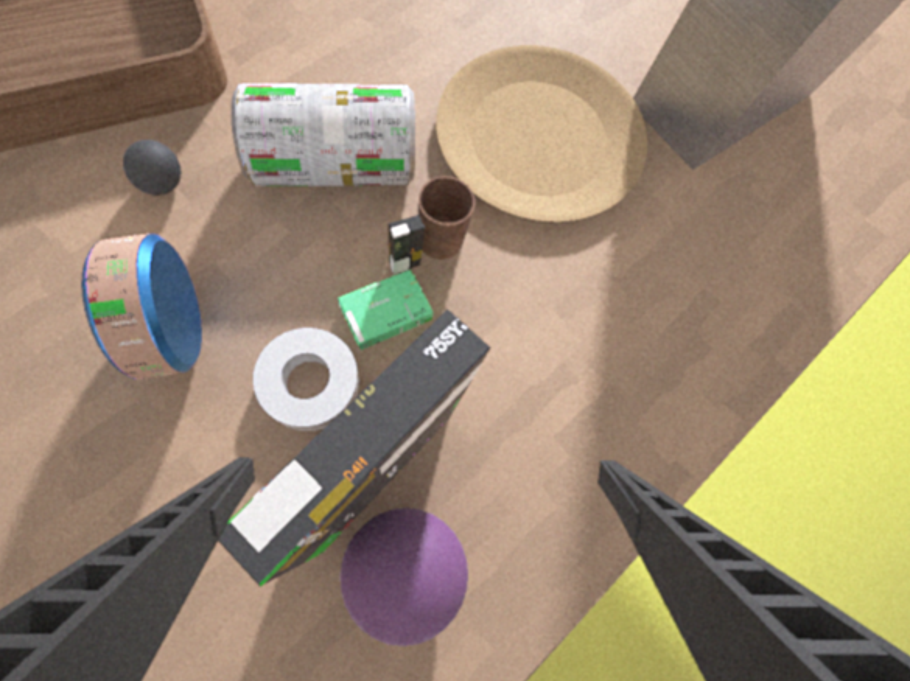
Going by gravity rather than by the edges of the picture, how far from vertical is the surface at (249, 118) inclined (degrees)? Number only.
67
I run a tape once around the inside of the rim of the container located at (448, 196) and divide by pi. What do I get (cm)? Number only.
3.6
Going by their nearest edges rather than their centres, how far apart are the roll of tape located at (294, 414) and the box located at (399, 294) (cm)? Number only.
0.8
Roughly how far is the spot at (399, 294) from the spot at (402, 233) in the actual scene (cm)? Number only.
4.5
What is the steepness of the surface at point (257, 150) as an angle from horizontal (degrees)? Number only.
56
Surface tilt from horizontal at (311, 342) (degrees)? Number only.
0
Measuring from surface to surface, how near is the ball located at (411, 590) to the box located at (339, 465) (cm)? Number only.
0.7
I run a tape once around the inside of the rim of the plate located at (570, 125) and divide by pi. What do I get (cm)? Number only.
16.6
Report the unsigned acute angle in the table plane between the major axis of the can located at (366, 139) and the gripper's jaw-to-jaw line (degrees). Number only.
4
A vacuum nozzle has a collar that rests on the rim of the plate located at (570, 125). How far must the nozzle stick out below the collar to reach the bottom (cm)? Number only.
1.0
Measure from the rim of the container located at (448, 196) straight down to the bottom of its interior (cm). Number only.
4.5
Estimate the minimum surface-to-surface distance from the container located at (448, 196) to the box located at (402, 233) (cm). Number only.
0.5
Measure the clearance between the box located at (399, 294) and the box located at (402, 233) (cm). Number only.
0.7
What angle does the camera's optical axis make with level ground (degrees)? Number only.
69
